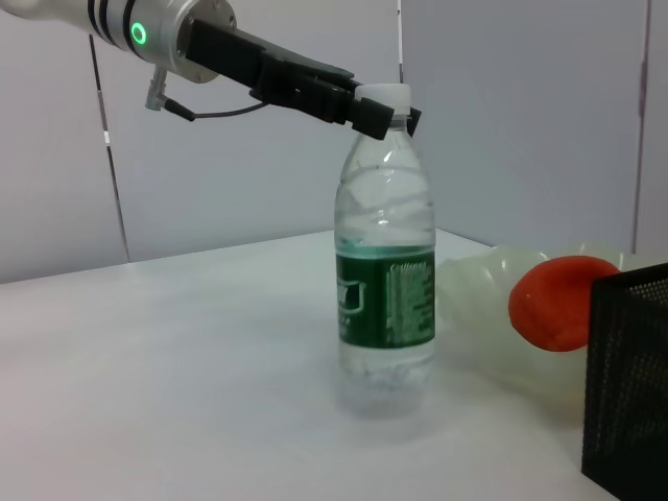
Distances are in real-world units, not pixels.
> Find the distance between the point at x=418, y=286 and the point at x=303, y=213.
I'd say 20.7 inches.
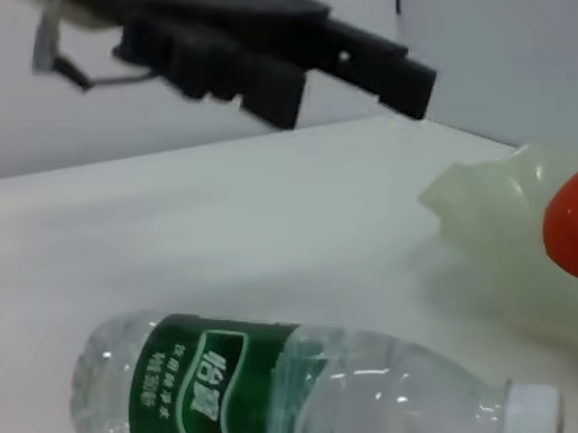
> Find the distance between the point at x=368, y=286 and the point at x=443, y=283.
I'd say 1.7 inches.
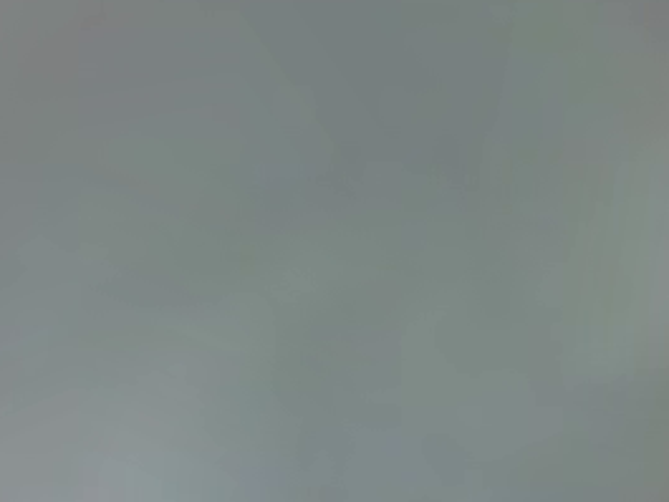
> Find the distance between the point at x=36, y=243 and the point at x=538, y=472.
I'd say 3.8 inches.
